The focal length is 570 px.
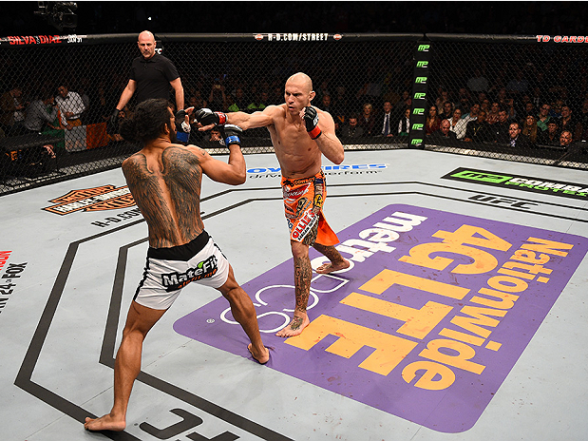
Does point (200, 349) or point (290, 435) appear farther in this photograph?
point (200, 349)

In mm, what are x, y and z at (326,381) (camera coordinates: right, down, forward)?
(156, 778, 2748)

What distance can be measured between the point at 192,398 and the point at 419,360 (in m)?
1.16

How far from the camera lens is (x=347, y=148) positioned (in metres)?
7.46

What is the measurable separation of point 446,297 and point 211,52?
7134 millimetres

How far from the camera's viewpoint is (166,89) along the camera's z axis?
5364 millimetres

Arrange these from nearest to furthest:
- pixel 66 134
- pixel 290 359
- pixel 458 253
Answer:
1. pixel 290 359
2. pixel 458 253
3. pixel 66 134

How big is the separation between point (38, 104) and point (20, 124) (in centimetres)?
34

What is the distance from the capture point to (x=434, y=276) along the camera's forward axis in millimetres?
3881

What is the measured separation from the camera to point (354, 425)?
8.05 feet

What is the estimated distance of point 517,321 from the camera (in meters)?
3.31

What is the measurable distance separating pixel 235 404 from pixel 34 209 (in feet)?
11.2

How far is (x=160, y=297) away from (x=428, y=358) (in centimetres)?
145

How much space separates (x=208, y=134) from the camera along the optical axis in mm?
7213

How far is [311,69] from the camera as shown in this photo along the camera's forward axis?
8.96m

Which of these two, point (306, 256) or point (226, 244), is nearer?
point (306, 256)

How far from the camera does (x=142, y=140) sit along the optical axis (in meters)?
2.31

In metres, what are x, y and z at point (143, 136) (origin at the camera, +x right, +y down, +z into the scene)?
(-0.61, -0.34, 2.29)

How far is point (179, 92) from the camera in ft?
17.4

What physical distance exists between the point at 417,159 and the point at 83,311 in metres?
4.66

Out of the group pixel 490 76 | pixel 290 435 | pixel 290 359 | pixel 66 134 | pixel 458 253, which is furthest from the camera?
pixel 490 76

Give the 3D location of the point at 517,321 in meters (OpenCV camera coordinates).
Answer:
(1.29, 0.59, 3.31)

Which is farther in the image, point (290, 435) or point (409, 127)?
point (409, 127)
